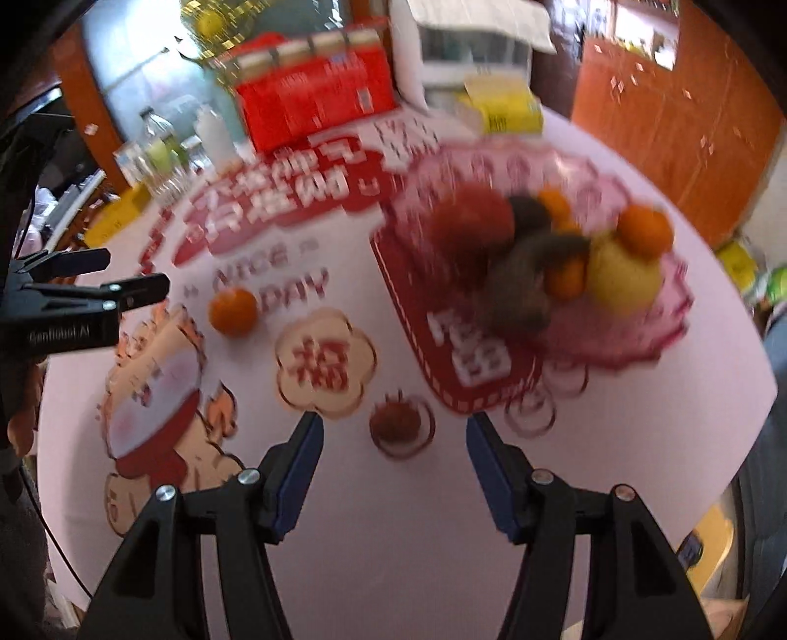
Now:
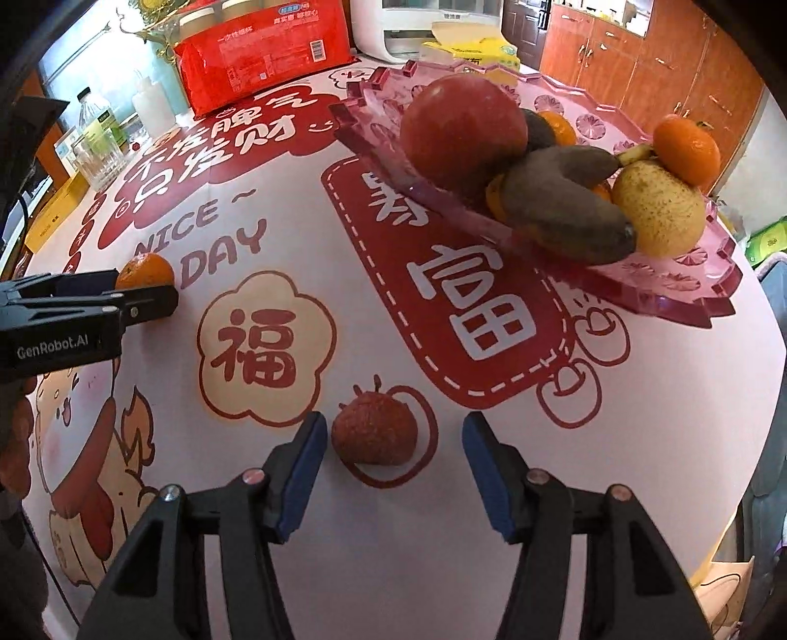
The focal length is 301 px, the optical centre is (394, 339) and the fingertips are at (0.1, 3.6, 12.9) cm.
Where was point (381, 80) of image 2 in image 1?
[417, 167]
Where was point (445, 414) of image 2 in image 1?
[440, 418]
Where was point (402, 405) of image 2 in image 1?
[414, 408]
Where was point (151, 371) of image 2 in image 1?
[236, 372]
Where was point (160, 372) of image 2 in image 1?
[244, 373]
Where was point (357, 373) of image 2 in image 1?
[388, 385]
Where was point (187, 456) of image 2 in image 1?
[263, 434]
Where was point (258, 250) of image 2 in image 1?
[322, 291]
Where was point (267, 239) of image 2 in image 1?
[328, 284]
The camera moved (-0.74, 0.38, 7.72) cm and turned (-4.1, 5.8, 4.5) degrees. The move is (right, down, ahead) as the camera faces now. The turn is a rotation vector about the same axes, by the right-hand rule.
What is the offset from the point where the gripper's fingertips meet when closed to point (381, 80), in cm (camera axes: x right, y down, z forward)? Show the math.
Match in image 1: (417, 167)
Lens distortion: too large to triangulate
Depth ≈ 15.1 cm
Right of the camera ≈ -0.9 cm
Down from the camera ≈ -17.8 cm
Offset = (right, down, depth) − fingertips = (-0.9, -17.8, 15.1) − (0.1, 3.6, 12.9) = (-1.0, -21.4, 2.2) cm
Would the fingertips close on that exact spot? no
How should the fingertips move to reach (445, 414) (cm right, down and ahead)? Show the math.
Match in image 1: (440, 418)
Lens distortion: small
Without the rotation = (440, 418) rotated by (4.1, -5.8, -4.5) degrees = (414, 392)
Disparity in x = 414 − 445 = -31 px
Pixels from centre = 414 − 394 = 20 px
Depth = (focal length × move right − pixels from centre × move ahead) / disparity = (301 × (-0.74) − 20 × 7.72) / (-31) = (-222.74 − 154.4) / (-31) = -377.14 / (-31) = 12.2 cm
Right of the camera ≈ 2.1 cm
Down from the camera ≈ 3.2 cm
Offset = (right, down, depth) − fingertips = (2.1, 3.2, 12.2) − (0.1, 3.6, 12.9) = (2.0, -0.4, -0.7) cm
Would the fingertips close on that exact spot? maybe
